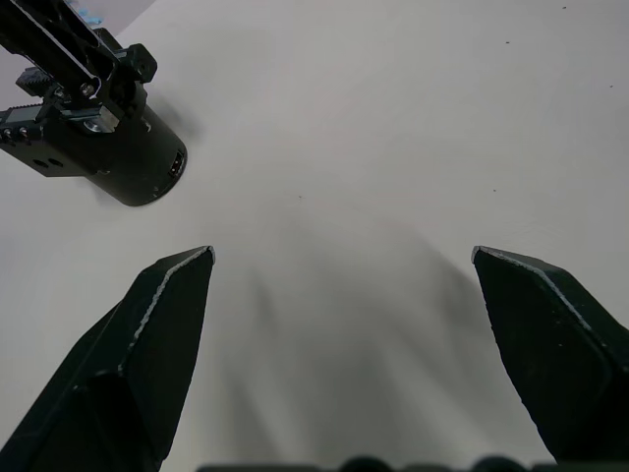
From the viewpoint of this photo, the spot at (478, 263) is 10.2 cm away.
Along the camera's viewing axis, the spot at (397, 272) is 14.2 cm out.
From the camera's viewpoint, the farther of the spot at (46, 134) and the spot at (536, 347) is the spot at (46, 134).
